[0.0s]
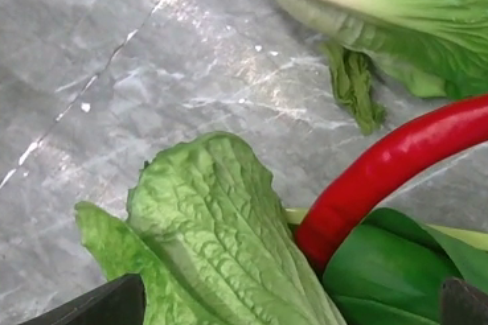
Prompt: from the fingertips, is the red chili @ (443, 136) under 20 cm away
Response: yes

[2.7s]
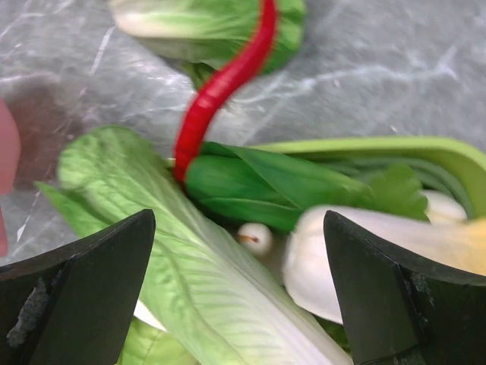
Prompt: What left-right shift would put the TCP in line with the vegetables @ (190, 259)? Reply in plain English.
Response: Should be 3.2 cm left.

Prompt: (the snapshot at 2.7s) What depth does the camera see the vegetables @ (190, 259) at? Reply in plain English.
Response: Somewhere near 19.2 cm.

